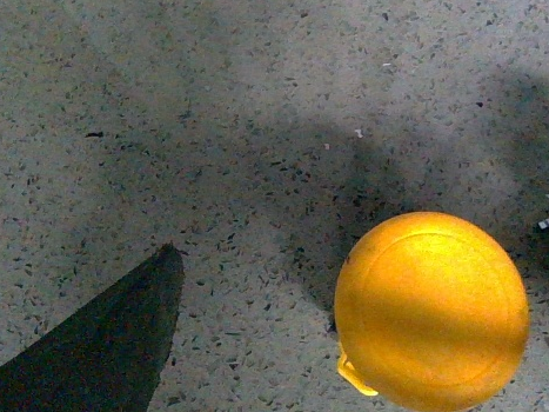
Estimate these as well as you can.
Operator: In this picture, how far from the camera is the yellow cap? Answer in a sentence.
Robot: It's 8.7 cm away.
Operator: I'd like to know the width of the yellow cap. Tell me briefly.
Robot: 3.7 cm wide.
